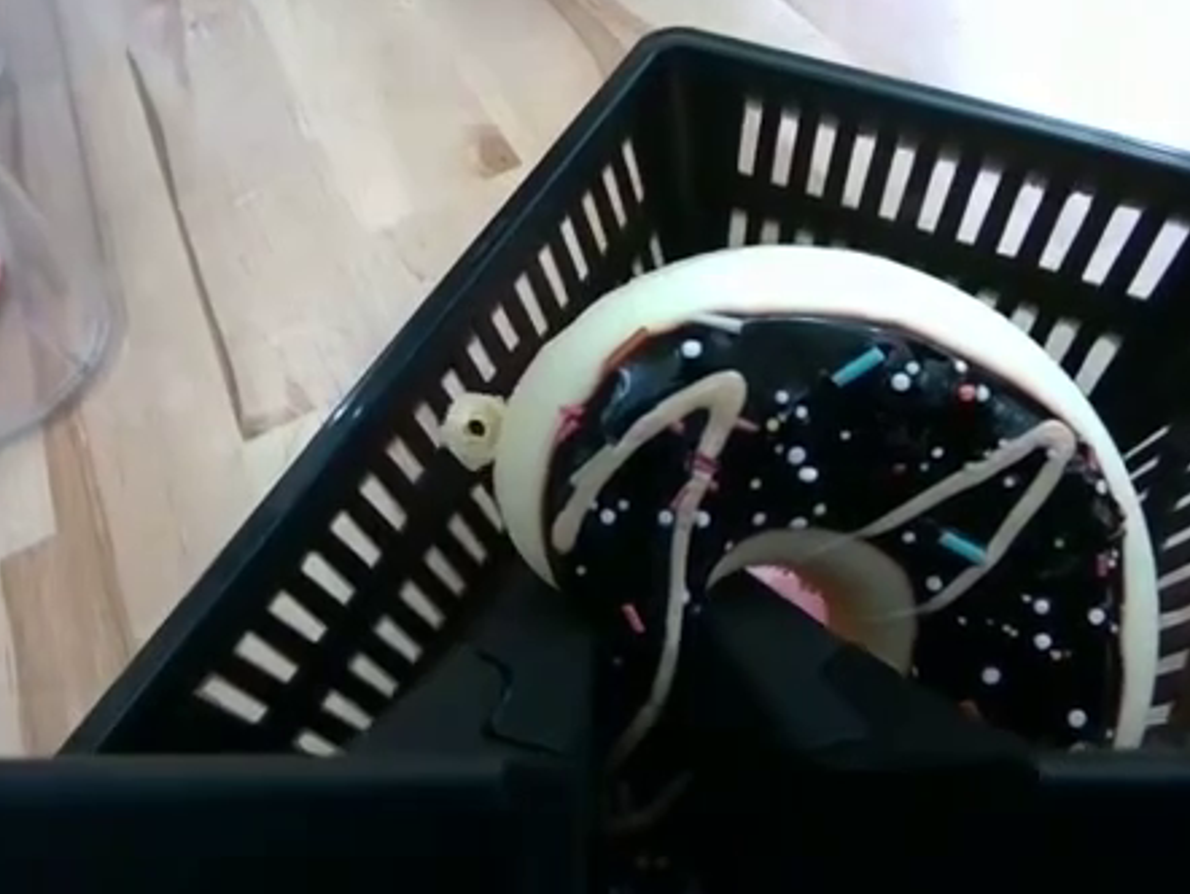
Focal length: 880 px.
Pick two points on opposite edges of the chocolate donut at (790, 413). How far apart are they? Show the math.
True size ≈ 6.2 cm
Edges: (501, 507), (1133, 492)
Size in pixels = sqrt((1133 - 501)^2 + (507 - 492)^2) = 632 px
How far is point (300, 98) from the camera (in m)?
0.252
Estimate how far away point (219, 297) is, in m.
0.216
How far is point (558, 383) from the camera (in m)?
0.087
